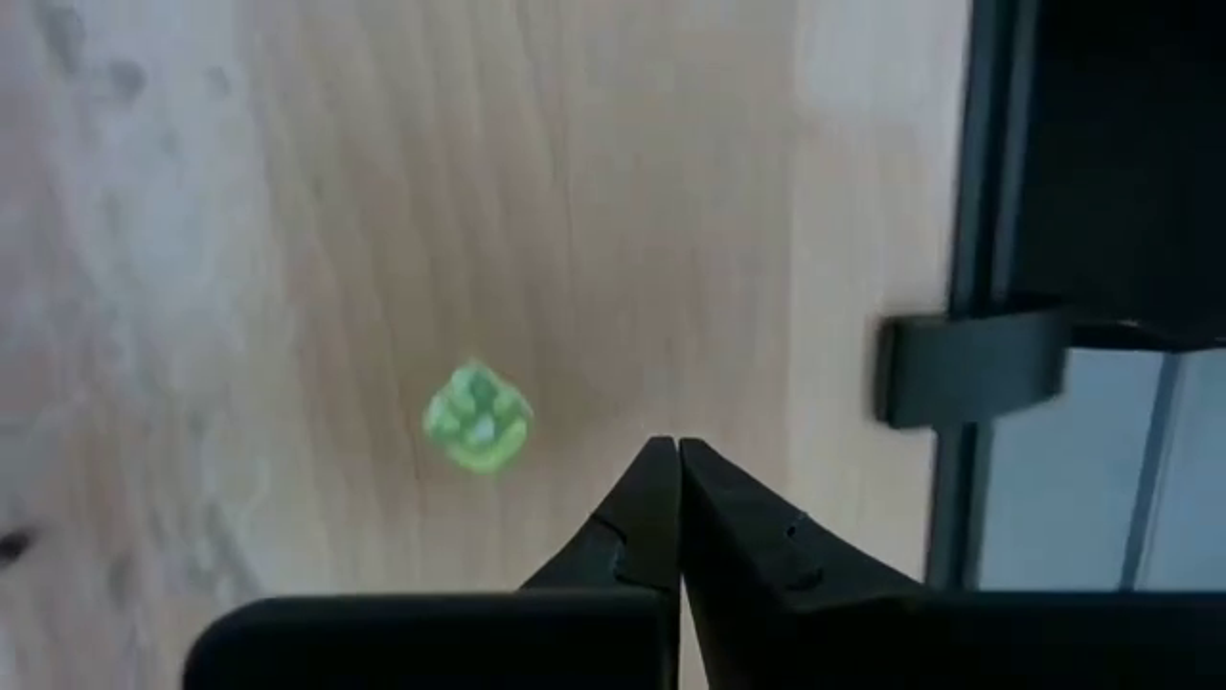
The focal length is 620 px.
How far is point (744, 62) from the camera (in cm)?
11.4
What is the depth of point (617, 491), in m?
0.084
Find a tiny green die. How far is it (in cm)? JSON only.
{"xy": [476, 416], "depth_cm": 11.2}
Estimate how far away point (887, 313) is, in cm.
13.8
